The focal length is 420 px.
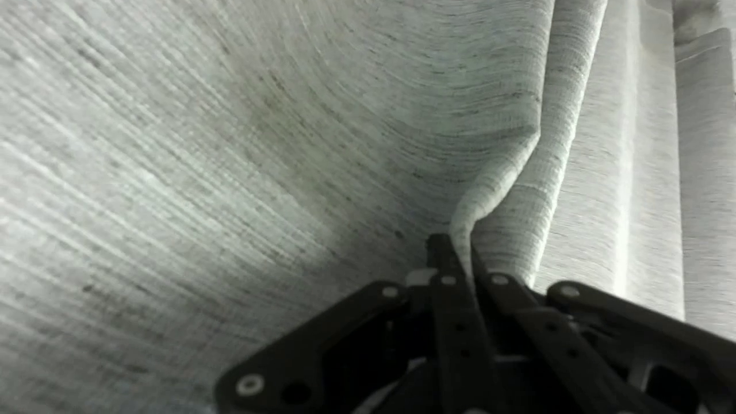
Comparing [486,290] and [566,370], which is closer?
[566,370]

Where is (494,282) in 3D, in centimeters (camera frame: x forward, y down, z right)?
(12.7, 2.2, 3.7)

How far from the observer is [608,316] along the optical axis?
10.9 centimetres

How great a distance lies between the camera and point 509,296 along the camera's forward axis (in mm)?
119

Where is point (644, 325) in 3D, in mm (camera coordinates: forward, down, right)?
(104, 29, 67)

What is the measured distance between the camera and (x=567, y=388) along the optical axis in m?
0.079

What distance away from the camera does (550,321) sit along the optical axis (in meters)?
0.099

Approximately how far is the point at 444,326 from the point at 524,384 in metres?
0.020

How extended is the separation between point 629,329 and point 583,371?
1.27 inches

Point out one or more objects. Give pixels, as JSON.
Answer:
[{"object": "curtain", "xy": [172, 172]}]

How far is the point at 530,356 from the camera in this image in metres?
0.095

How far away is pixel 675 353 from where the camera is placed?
0.319 ft

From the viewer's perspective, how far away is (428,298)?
0.120 m

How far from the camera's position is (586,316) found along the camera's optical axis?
0.112 m

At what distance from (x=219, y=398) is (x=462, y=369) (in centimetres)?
4.7
